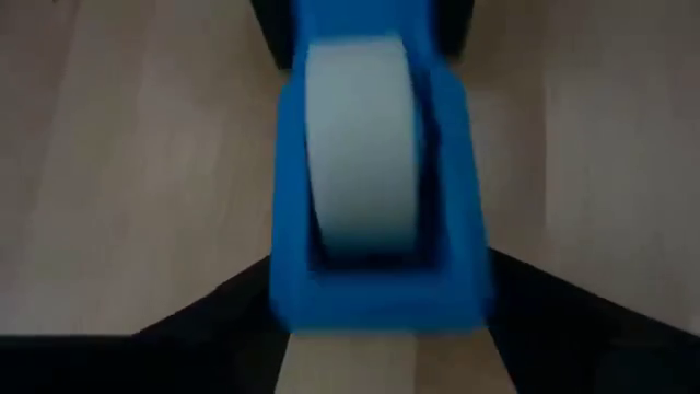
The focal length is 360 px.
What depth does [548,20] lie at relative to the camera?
0.460 ft

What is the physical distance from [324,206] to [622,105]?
12.5 centimetres

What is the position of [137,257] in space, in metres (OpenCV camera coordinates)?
(-0.092, 0.025, 0.150)

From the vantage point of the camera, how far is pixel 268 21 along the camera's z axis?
0.114m

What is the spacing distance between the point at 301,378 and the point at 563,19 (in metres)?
0.173

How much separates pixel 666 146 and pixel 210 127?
178 millimetres

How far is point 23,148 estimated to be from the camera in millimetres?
167

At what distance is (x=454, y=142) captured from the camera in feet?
0.263

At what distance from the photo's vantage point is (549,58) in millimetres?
137

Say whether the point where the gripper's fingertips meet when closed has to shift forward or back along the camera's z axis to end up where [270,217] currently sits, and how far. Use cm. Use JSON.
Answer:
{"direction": "forward", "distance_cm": 3.4}

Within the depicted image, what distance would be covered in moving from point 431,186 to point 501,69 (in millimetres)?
87

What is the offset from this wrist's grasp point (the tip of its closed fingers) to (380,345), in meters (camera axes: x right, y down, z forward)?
(0.000, 0.035, 0.021)

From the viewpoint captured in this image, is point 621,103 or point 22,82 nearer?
point 621,103

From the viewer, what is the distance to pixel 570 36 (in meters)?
0.137

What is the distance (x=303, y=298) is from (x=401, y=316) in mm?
20

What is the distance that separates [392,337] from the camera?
5.17 inches

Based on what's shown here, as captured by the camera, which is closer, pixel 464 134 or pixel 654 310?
pixel 464 134

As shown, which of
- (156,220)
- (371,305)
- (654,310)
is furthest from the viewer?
(156,220)

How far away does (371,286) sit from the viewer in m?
0.072

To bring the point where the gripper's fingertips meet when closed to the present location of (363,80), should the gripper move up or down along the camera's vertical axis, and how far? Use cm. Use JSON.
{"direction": "up", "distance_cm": 4.4}

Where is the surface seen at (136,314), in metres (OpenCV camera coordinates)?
(-0.090, 0.048, 0.146)

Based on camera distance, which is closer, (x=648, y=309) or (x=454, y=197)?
(x=454, y=197)

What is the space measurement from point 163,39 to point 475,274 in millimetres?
173

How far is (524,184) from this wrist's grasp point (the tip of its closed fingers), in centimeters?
6.3

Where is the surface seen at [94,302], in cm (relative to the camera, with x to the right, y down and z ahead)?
(-11.0, 4.4, 15.0)

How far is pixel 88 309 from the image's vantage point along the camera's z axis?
150 millimetres

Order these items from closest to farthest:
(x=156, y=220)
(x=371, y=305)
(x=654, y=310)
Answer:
1. (x=371, y=305)
2. (x=654, y=310)
3. (x=156, y=220)
